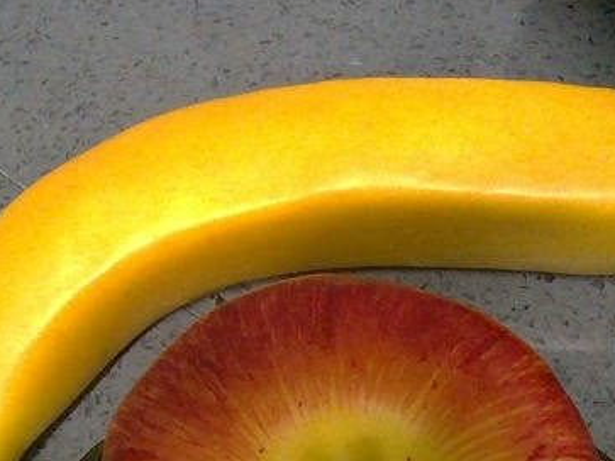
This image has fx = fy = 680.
* **the spot at x=385, y=114 or the spot at x=170, y=102 farther away:** spot at x=170, y=102
* **estimated depth of the spot at x=580, y=190 (centimeters):** 13.3
* **the spot at x=146, y=322 z-depth (centimeters):** 15.0
* **the spot at x=214, y=194 camera depth (centimeters):** 13.6
* **depth at the spot at x=514, y=249 (centimeters):** 14.5
